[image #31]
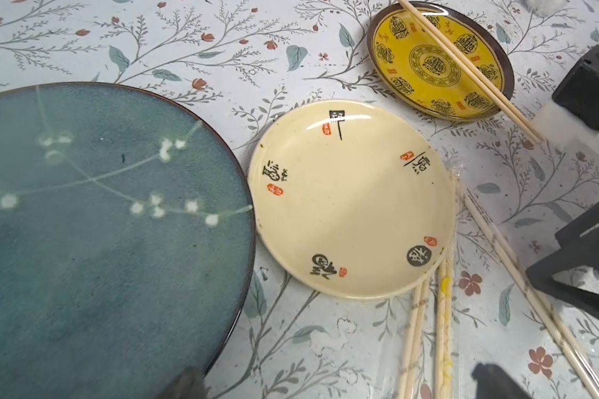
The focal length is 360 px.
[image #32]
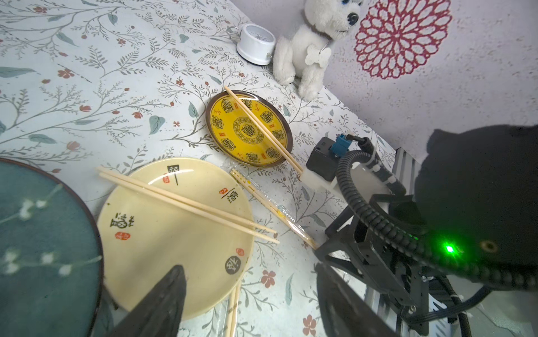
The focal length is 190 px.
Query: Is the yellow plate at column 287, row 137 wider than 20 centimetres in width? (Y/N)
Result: N.
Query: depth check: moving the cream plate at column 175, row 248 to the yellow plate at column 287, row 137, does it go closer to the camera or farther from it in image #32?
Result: Farther.
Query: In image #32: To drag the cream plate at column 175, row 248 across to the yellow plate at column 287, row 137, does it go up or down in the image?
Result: Up.
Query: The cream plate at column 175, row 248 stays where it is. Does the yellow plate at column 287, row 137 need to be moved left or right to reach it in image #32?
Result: Left.
